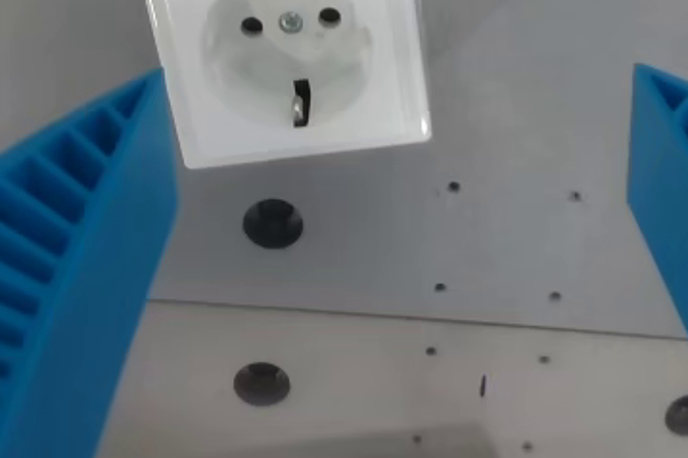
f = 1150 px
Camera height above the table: 29.3 centimeters
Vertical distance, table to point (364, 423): 0.0 centimeters
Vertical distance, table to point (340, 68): 3.7 centimeters
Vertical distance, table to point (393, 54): 4.9 centimeters
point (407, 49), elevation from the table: 4.8 centimeters
